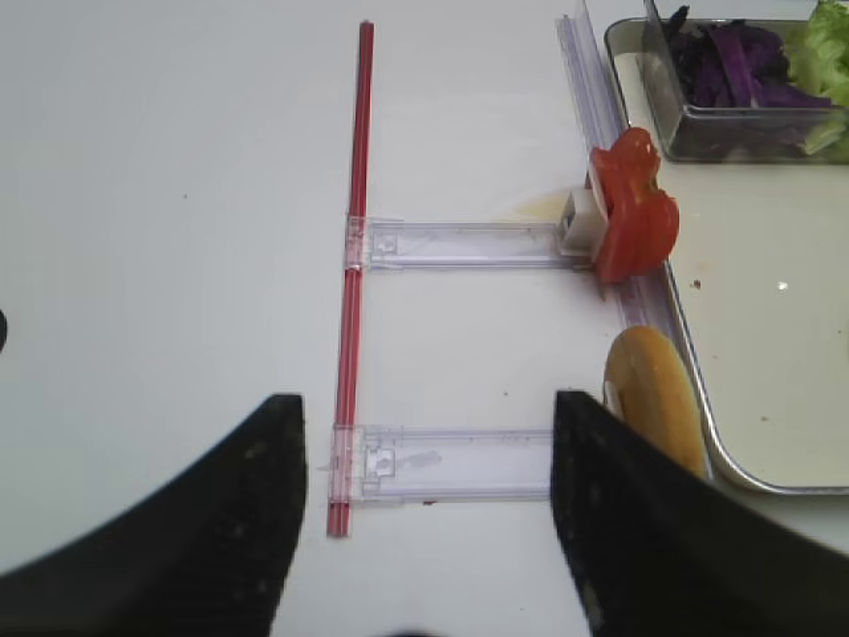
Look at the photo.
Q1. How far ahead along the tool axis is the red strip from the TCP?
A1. 254 millimeters

